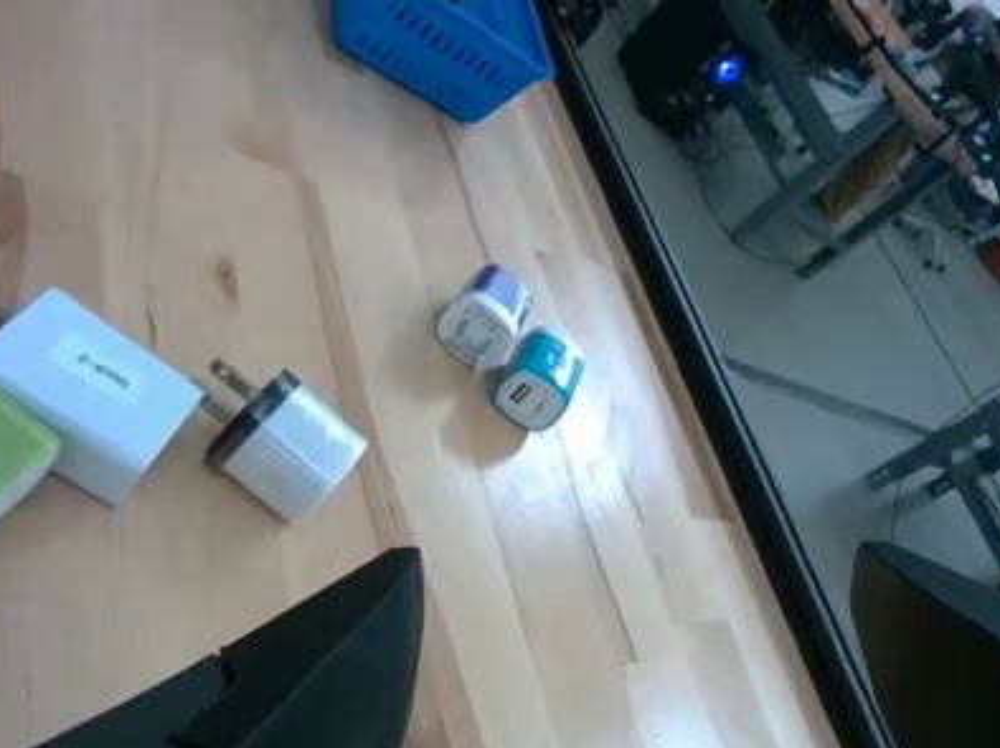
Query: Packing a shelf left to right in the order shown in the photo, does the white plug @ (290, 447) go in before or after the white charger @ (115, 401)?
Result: After.
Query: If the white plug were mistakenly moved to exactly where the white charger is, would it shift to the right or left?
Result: Left.
